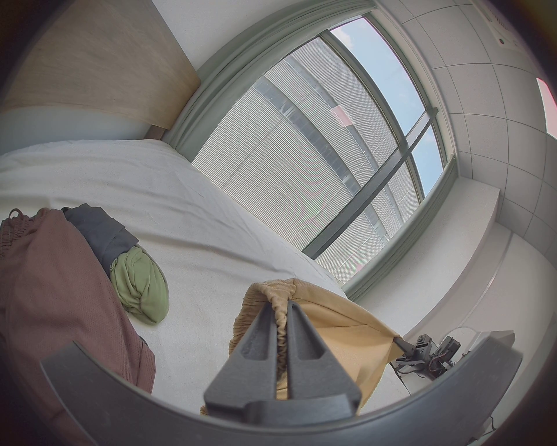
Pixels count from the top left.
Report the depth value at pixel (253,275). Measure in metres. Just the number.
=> 0.505
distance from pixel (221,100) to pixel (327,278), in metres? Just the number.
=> 1.597
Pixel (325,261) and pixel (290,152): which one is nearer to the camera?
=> pixel (290,152)
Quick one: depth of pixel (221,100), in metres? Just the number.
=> 0.754
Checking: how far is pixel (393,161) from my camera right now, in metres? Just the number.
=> 1.261
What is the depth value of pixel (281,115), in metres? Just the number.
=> 1.002
